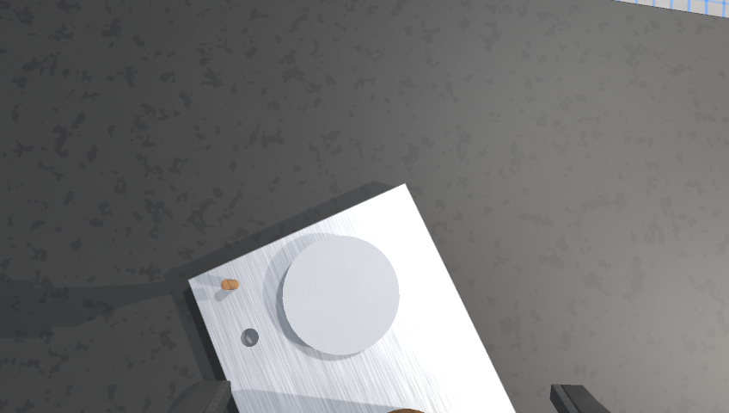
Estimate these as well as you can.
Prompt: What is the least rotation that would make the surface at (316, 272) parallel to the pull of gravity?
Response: ~90 degrees.

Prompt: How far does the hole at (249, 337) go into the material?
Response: ~9 millimetres.

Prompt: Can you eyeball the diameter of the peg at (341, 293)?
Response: ~51 millimetres.

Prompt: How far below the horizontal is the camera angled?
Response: ~80 degrees.

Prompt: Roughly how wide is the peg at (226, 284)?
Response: ~5 millimetres.

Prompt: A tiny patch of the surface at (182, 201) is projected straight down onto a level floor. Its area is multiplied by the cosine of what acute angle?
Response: ~0 degrees.

